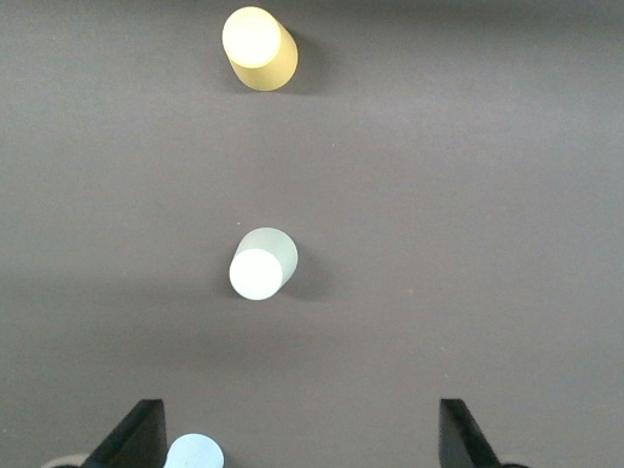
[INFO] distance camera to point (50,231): 58.6 centimeters
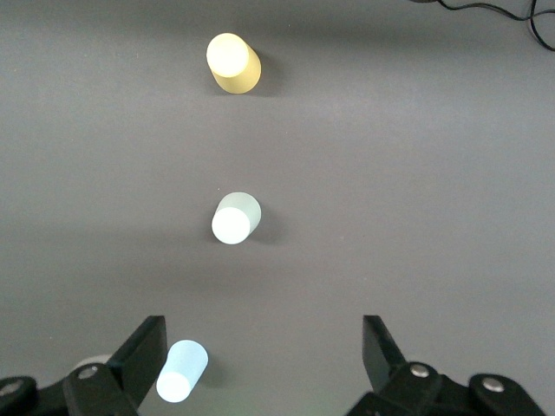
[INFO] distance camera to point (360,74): 52.6 centimeters
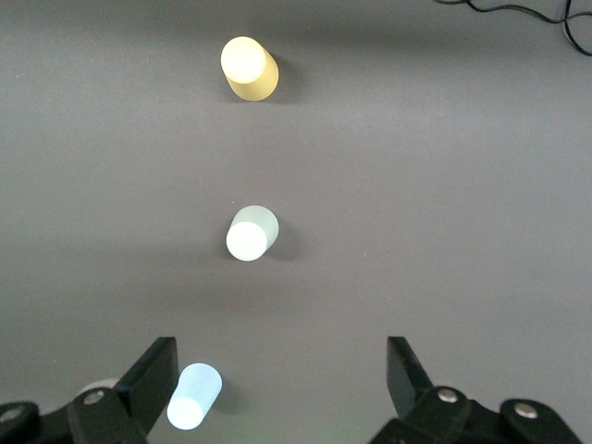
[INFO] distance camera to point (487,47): 51.6 centimeters
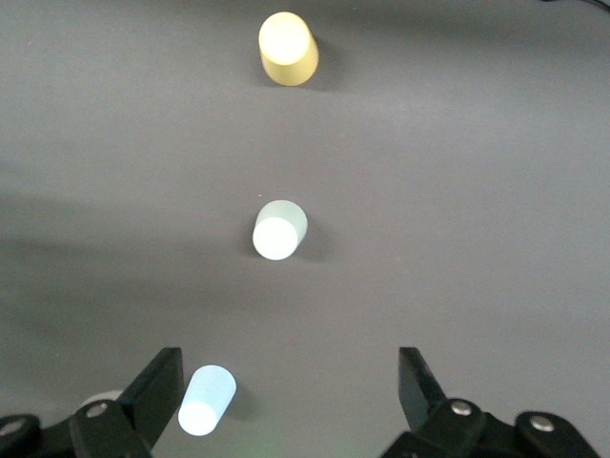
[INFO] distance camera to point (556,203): 53.2 centimeters
